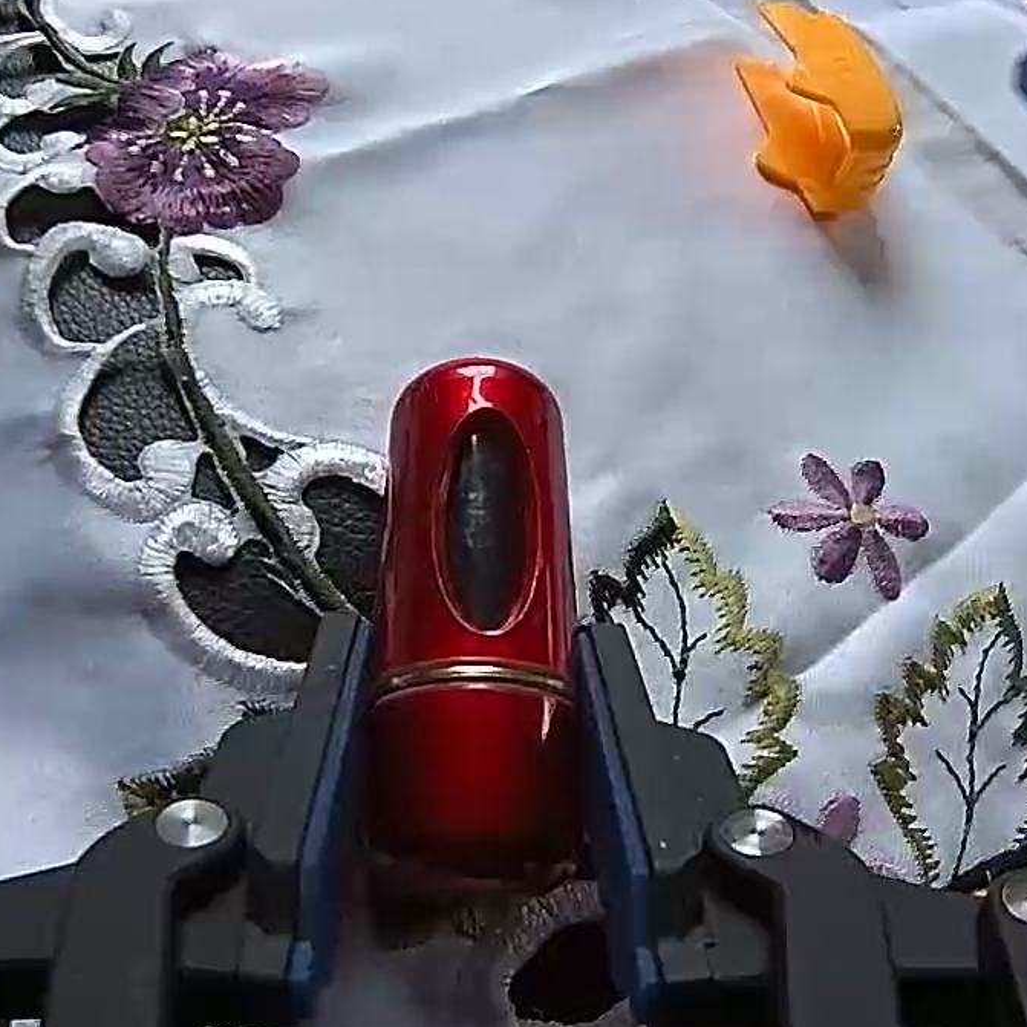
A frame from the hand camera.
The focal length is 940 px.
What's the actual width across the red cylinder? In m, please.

0.024

